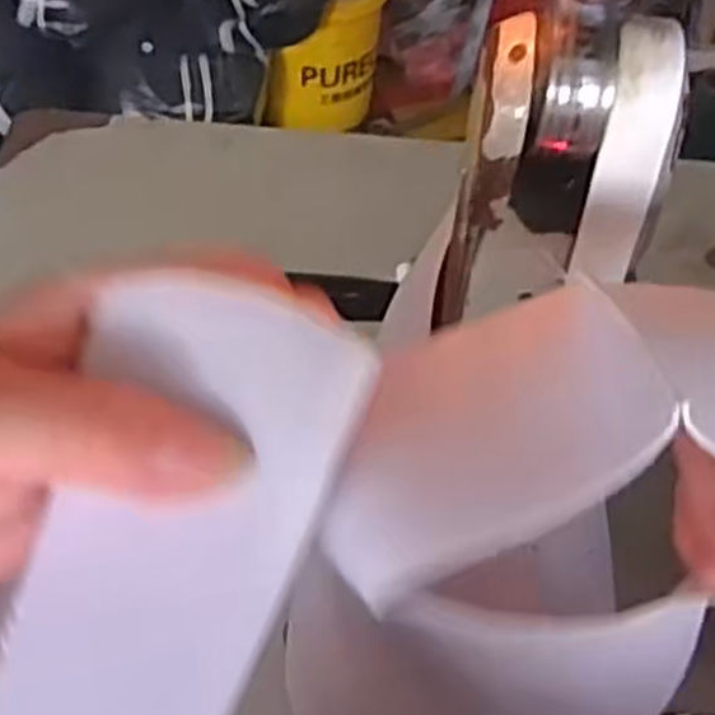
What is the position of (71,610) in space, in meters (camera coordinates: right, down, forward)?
(-0.064, 0.057, 0.210)

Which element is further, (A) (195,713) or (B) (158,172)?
(B) (158,172)

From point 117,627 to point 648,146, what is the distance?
0.574 ft

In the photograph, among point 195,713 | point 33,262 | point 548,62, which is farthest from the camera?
point 33,262

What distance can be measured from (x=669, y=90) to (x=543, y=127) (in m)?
0.031

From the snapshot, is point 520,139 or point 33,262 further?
point 33,262

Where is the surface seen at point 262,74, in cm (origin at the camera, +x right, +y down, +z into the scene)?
(-16.0, -47.0, 166.5)

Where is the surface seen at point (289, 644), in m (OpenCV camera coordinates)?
(-0.020, 0.084, 0.275)

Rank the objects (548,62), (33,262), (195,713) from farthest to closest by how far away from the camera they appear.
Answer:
(33,262), (548,62), (195,713)

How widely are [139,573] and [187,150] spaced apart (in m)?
0.591

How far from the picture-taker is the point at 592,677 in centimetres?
28.4

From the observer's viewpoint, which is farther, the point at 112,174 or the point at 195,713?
the point at 112,174

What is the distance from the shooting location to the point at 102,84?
5.536ft

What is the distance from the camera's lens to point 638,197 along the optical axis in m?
0.260

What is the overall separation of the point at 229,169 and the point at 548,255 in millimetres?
534

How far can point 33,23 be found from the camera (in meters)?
1.634

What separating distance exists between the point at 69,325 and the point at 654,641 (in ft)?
0.625

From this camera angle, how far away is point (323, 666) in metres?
0.277

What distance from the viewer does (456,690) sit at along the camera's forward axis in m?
0.282

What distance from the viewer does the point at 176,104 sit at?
1.685m

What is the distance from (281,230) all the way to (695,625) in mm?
577

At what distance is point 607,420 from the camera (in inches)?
6.96

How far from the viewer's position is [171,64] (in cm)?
167.1
